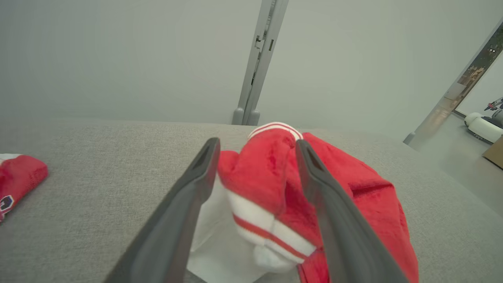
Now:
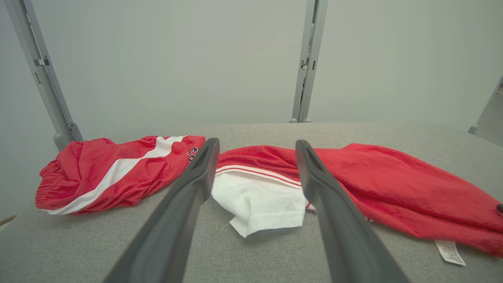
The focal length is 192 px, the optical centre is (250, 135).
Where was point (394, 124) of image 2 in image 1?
[352, 139]
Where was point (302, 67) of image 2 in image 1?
[257, 44]
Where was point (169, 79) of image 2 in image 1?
[50, 27]
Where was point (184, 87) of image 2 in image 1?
[79, 44]
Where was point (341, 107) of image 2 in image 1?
[295, 100]
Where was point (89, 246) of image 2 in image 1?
out of view
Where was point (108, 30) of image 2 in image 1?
out of view
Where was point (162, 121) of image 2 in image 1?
[44, 92]
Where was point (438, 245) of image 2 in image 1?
out of view
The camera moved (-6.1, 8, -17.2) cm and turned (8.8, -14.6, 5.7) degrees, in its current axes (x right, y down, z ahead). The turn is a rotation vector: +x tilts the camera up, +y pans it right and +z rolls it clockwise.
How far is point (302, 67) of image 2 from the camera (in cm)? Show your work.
Match in image 1: (257, 44)
Lens distortion: small
With the camera's turn undone = (257, 44) rotated by (-8.8, 14.6, -5.7) degrees = (298, 73)
Parallax in y = 73 − 67 = 6 px, too small to triangulate
Depth by eye ≈ 80.9 cm
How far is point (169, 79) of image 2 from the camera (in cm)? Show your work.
Match in image 1: (50, 27)
Lens distortion: too large to triangulate
Depth by eye ≈ 77.1 cm
